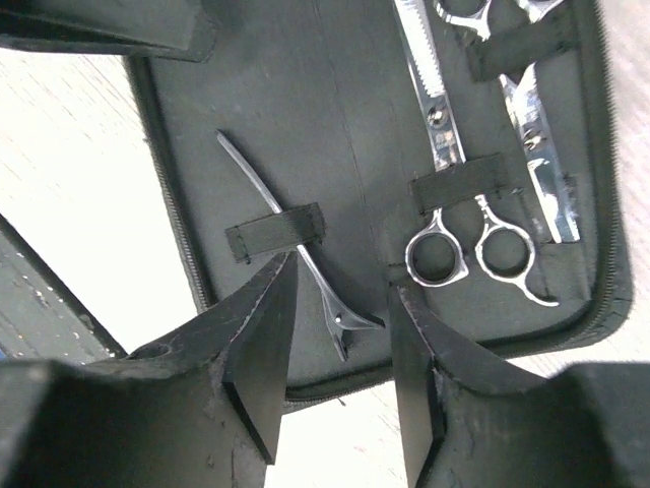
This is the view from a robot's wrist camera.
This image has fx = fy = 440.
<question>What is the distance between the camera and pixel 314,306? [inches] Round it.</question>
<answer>8in.</answer>
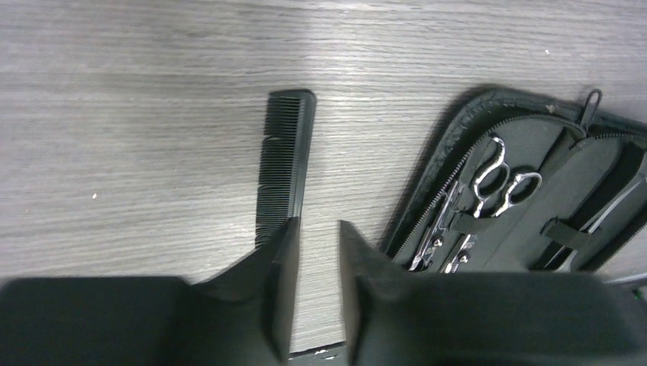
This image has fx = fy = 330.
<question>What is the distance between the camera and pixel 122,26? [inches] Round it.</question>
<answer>4in.</answer>
